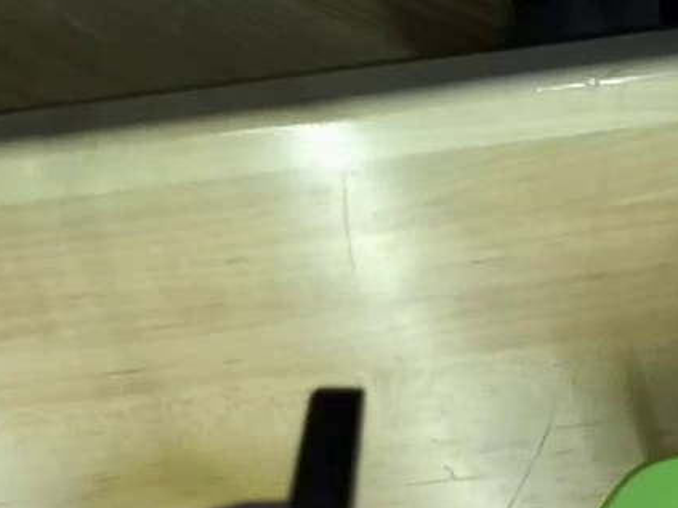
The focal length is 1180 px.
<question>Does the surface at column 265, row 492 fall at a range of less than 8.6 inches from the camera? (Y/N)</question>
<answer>N</answer>
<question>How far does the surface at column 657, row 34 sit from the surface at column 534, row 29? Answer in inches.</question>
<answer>39.4 inches</answer>
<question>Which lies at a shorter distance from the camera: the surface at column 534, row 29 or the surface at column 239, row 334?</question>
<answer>the surface at column 239, row 334</answer>
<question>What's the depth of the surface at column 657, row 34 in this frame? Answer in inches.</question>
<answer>15.4 inches</answer>
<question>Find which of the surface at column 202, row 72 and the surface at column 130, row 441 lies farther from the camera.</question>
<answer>the surface at column 202, row 72</answer>
